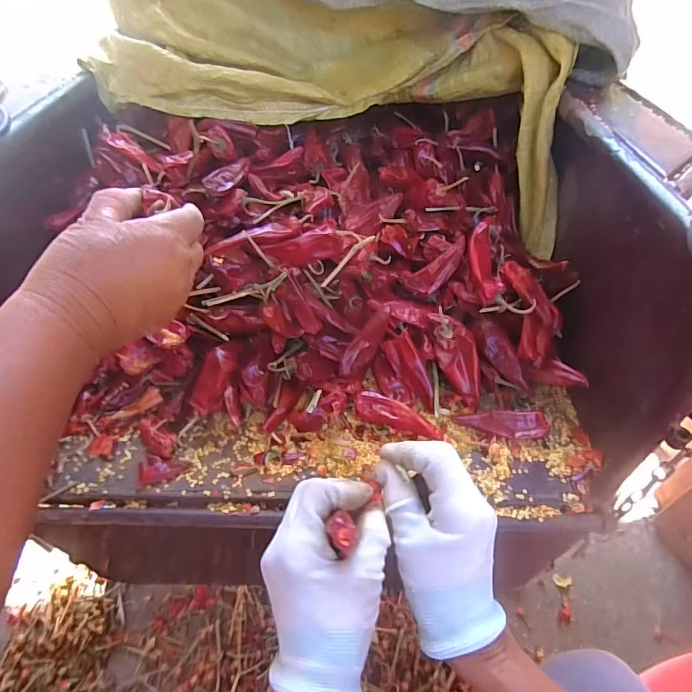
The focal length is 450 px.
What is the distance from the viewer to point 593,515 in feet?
1.277

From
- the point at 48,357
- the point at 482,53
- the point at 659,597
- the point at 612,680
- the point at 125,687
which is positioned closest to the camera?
the point at 48,357

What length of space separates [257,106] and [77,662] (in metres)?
0.814

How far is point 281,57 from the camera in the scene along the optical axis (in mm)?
534

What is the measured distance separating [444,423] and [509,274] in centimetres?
16.3

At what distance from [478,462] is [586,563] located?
556mm

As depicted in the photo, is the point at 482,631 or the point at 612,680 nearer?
the point at 482,631

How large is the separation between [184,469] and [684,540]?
2.716ft

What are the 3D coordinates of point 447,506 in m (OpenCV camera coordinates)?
(0.065, 0.103, 0.288)

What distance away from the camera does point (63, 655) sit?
2.209 ft

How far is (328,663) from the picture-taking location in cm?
25.6

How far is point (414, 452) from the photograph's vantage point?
0.303 m

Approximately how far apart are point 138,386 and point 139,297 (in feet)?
0.758

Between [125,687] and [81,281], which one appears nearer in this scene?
[81,281]

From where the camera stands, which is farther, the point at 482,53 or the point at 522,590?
the point at 522,590

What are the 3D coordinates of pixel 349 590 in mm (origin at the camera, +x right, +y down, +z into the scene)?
(2, 146, 268)

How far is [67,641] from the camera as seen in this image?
0.679 m

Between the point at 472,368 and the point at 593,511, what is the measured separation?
160mm

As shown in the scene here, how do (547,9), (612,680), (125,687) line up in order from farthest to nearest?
1. (125,687)
2. (547,9)
3. (612,680)

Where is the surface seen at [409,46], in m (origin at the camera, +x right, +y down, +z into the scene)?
(0.073, -0.343, 0.515)

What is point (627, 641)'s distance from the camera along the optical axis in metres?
0.707

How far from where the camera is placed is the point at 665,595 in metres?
0.757

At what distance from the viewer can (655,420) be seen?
33.3 cm
